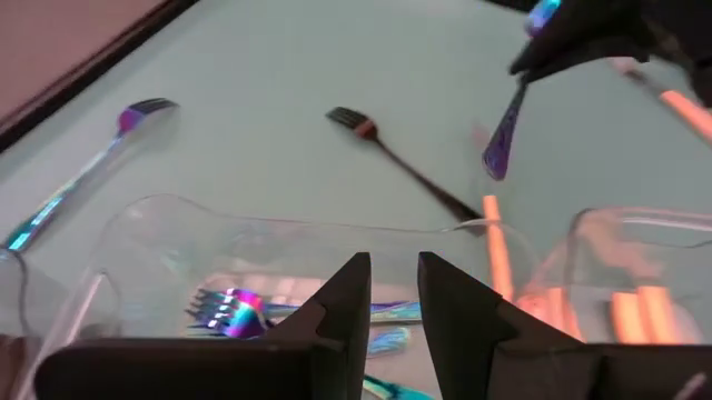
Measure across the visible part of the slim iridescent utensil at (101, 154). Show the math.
True span ≈ 19.6 cm
Opposite edges: (5, 246), (160, 98)
Span in the image = √((160 − 5)² + (246 − 98)²) = 214 px
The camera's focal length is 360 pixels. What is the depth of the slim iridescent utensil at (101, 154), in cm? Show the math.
Depth = focal length × true span / span in the image = 360 × 19.6 / 214 = 33.0 cm
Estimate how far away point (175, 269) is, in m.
0.305
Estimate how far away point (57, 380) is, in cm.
3.6
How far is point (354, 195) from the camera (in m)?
0.353
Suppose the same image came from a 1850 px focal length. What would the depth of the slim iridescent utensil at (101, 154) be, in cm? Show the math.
Depth = focal length × true span / span in the image = 1850 × 19.6 / 214 = 169.4 cm
